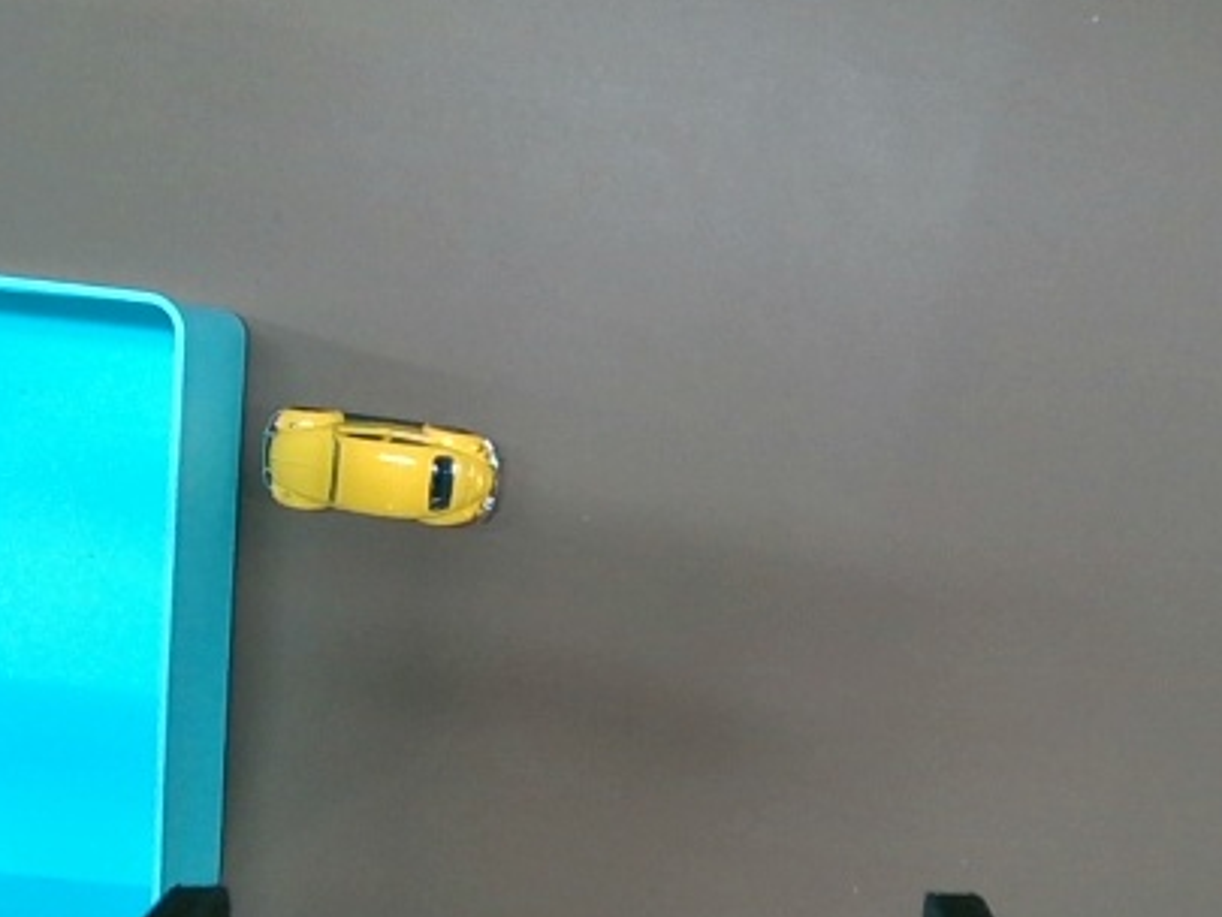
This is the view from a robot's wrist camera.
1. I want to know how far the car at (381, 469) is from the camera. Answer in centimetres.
Approx. 53.5 centimetres
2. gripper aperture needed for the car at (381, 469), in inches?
Approx. 1.7 inches
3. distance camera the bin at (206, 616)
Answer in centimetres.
Approx. 53.4 centimetres
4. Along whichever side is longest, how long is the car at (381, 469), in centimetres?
Approx. 11.1 centimetres
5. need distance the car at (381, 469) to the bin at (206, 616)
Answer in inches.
Approx. 4.1 inches
